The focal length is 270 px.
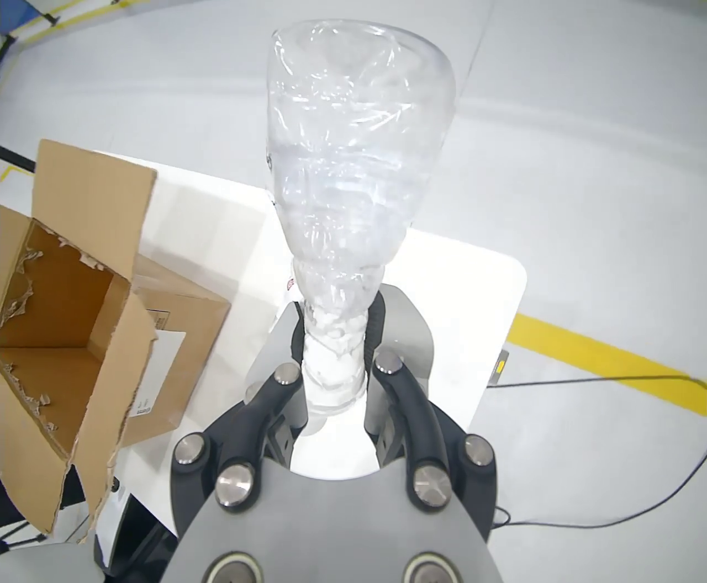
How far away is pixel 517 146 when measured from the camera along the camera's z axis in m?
0.873

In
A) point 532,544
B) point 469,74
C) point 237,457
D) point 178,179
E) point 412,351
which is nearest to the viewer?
point 237,457

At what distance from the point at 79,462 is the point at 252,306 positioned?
255 millimetres

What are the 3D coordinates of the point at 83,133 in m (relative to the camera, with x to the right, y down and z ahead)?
(-1.778, -1.081, 1.664)

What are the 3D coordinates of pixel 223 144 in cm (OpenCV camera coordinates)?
(-59.2, -71.1, 125.9)

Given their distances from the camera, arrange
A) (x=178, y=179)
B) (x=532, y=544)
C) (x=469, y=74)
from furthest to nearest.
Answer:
(x=469, y=74) → (x=532, y=544) → (x=178, y=179)

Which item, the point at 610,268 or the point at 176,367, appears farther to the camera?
the point at 610,268

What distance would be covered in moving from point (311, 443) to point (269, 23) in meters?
1.996

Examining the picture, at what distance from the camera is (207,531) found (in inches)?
1.97

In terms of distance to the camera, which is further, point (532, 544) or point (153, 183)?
point (532, 544)

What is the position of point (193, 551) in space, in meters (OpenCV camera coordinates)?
(-0.029, 0.049, 0.047)

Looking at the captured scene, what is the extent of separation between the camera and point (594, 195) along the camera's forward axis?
779mm

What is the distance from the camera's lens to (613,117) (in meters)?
0.802

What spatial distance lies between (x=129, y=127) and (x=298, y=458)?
209.4 centimetres

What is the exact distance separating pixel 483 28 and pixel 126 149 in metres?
1.928

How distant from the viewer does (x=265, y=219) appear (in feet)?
1.396

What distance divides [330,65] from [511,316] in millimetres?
317

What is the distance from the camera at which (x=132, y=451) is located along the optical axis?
0.450 m

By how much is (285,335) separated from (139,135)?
2028 mm

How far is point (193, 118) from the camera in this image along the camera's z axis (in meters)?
1.365

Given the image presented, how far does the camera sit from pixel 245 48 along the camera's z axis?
1.365 meters

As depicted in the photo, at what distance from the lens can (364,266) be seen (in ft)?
0.312

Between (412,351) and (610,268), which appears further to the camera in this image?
(610,268)
